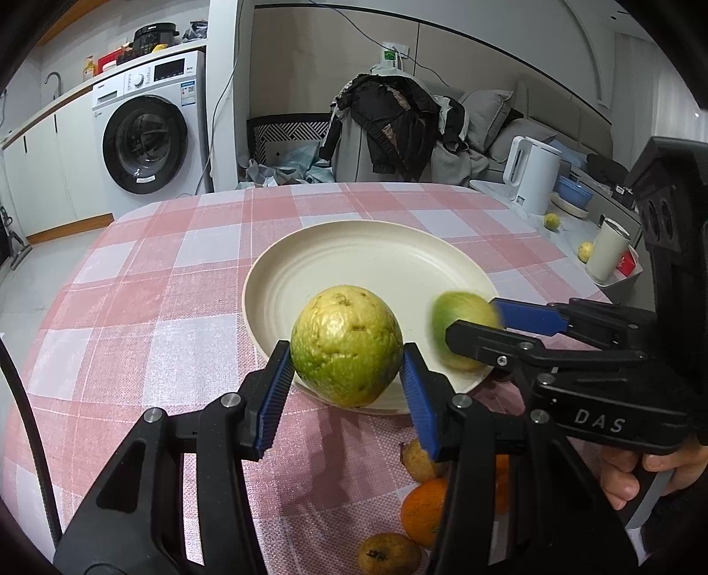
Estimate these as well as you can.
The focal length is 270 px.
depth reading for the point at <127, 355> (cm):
18.9
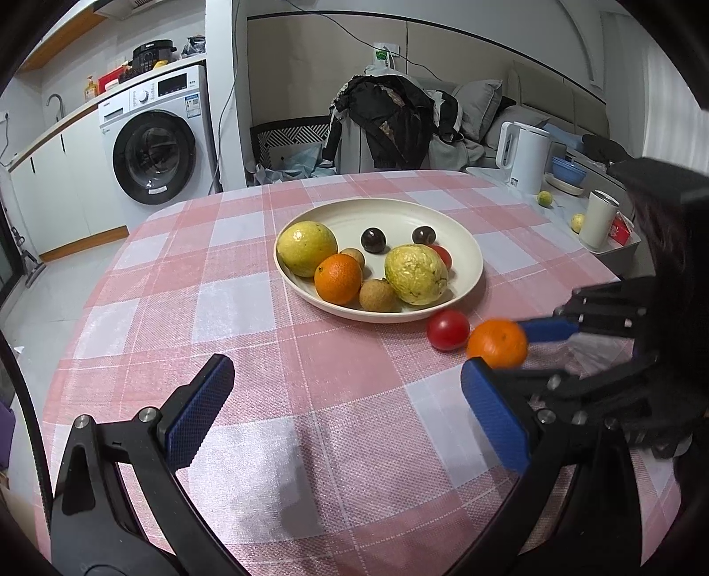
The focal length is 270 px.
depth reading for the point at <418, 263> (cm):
23.9
